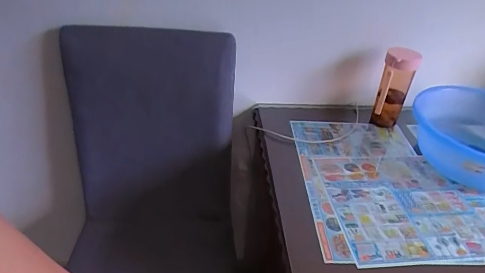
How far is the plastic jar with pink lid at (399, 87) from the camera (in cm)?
98.6
